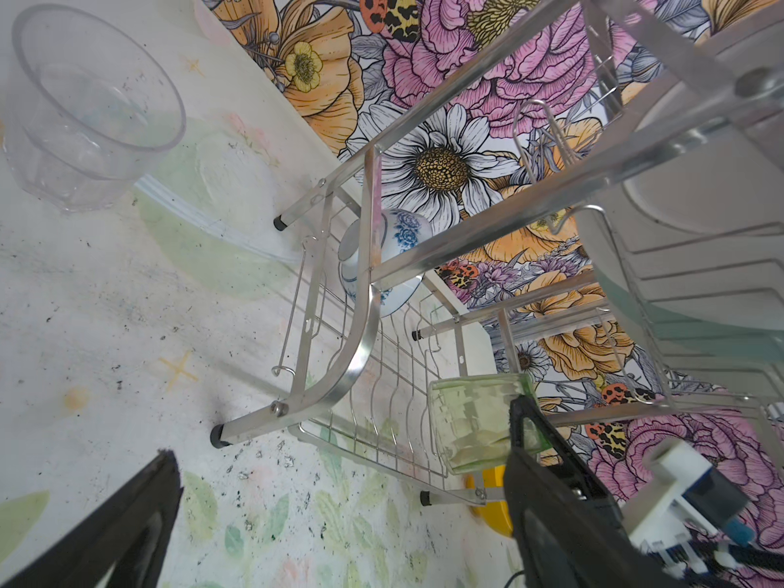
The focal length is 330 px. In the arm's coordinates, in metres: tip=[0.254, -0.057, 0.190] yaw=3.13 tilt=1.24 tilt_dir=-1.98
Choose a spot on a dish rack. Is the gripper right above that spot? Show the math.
Dish rack: at (357, 411)
Spot straight below the gripper: (104, 502)
Gap right in the image ≈ 0.237 m
Gap up in the image ≈ 0.092 m
Image right, in the arm's axes = (cos(yaw), sin(yaw)) = (cos(3.13), sin(3.13)) = (-1.000, 0.012)
Image up, in the arm's axes = (-sin(yaw), cos(yaw)) = (-0.012, -1.000)
Move = gap right × image right + gap up × image up = 0.237 × (-1.000, 0.012) + 0.092 × (-0.012, -1.000) = (-0.238, -0.089) m
New position = tip + move = (0.254, -0.057) + (-0.238, -0.089) = (0.016, -0.146) m
Length of the move = √((-0.238)² + (-0.089)²) = 0.254 m
Lined up (within 0.02 m)? 0.254 ≥ 0.02, so no
